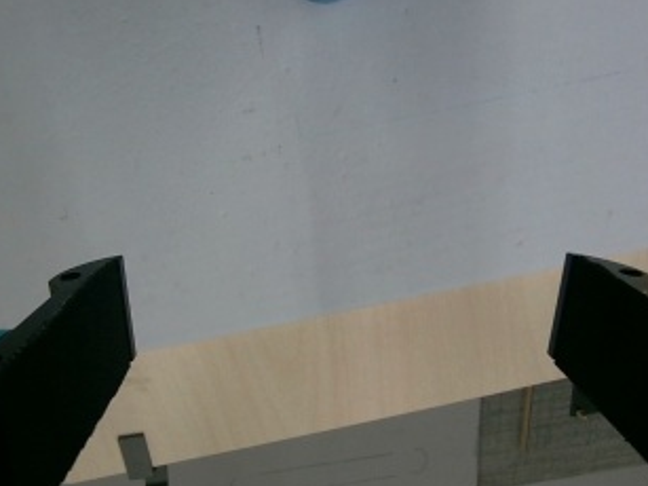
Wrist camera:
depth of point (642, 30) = 0.290 metres
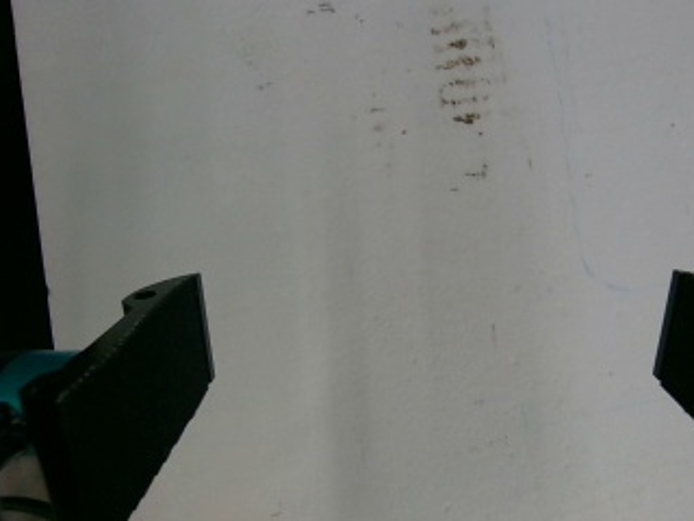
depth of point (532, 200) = 0.281 metres
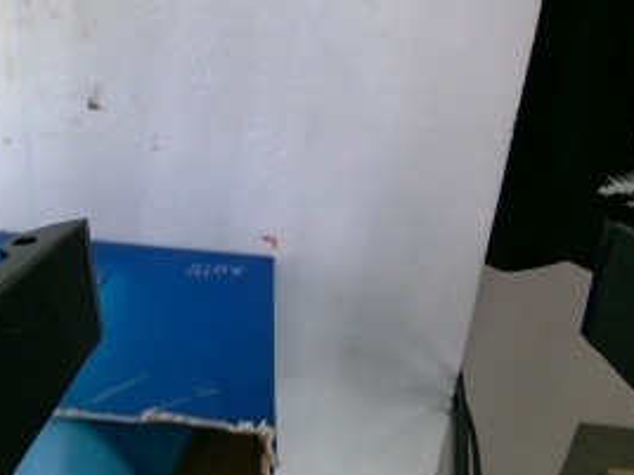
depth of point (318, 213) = 0.333 metres
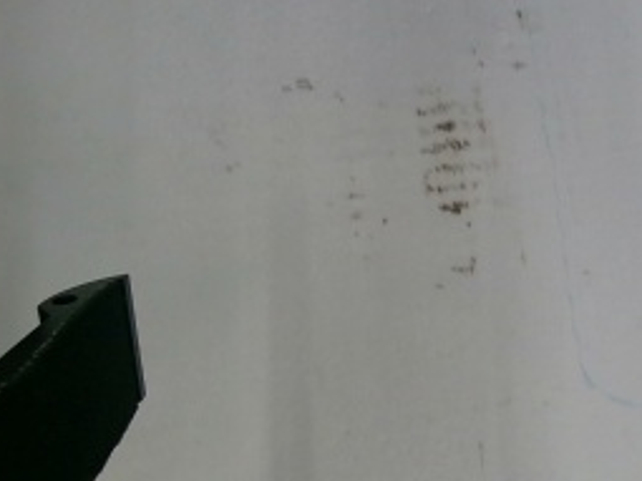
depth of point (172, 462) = 0.254 metres
